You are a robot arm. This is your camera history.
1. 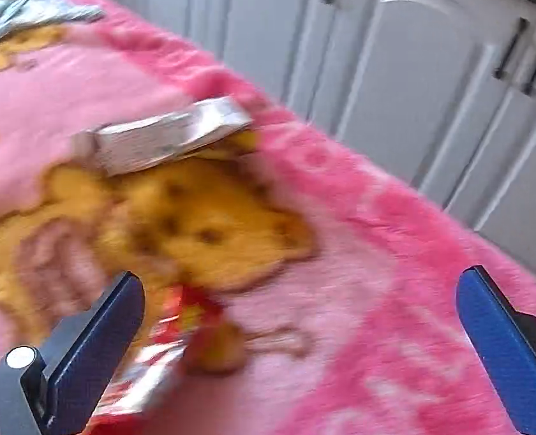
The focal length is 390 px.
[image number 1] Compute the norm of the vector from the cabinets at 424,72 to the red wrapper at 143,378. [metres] 0.746 m
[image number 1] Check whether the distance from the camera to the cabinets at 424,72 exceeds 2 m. No
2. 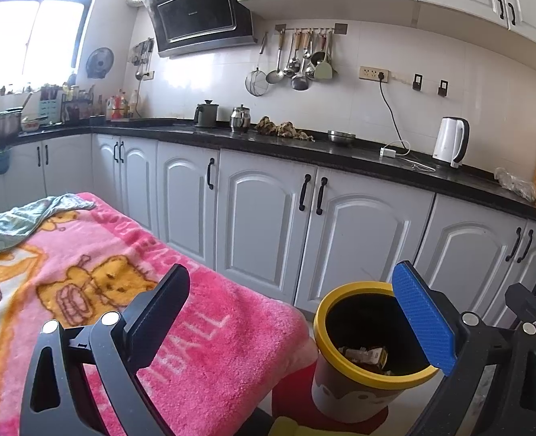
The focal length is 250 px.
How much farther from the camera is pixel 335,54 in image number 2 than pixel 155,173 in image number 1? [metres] 0.838 m
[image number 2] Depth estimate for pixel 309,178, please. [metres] 0.804 m
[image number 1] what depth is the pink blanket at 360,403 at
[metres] 0.184 m
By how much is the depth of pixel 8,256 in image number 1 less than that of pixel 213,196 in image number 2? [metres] 0.812 m
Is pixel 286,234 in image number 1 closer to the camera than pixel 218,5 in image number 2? Yes
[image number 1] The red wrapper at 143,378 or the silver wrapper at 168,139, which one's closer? The red wrapper
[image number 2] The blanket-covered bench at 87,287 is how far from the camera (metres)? 0.315 m
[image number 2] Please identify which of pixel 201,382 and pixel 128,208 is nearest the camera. Pixel 201,382
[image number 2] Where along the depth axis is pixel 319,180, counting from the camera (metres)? 0.793 m
